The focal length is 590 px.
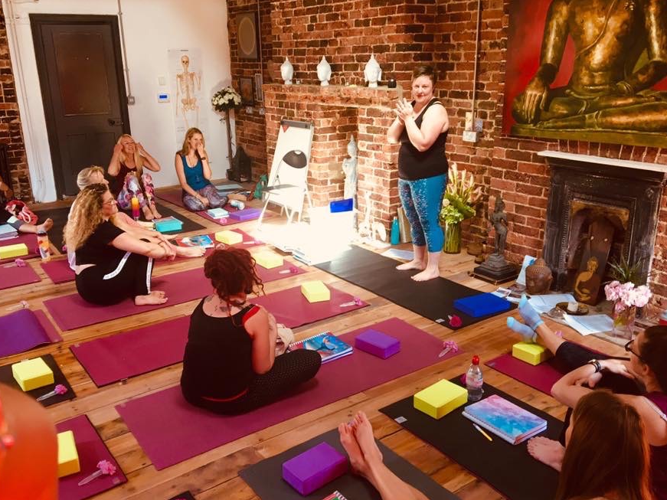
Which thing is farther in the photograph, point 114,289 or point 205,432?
point 114,289

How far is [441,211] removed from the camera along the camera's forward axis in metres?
5.16

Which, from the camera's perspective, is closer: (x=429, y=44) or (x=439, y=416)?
(x=439, y=416)

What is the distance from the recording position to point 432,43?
5.18m

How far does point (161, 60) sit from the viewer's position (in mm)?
7636

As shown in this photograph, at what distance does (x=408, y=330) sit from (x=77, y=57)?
563 cm

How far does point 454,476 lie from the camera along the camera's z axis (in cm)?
248

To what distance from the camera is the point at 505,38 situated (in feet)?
15.2

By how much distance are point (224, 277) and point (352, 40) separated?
3722mm

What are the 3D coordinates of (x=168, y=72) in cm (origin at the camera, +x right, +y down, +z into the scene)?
(-219, -236, 773)

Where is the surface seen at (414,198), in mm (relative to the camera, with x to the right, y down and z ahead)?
(622, -393, 4504)

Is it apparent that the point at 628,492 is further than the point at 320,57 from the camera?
No

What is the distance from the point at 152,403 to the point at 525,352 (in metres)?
2.08

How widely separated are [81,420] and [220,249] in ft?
3.67

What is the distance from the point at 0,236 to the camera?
574 centimetres

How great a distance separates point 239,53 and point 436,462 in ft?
22.2

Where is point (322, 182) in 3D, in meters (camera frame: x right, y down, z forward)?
(-0.12, -0.73, 6.34)

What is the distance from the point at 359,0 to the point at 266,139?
2639 millimetres

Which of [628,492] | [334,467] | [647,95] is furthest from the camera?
[647,95]

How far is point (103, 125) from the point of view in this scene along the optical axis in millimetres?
7405

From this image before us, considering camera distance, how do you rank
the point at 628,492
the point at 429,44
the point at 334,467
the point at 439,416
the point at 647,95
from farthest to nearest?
the point at 429,44, the point at 647,95, the point at 439,416, the point at 334,467, the point at 628,492

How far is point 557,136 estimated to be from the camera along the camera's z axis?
14.0 ft

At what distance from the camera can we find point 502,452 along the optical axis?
2.62 metres
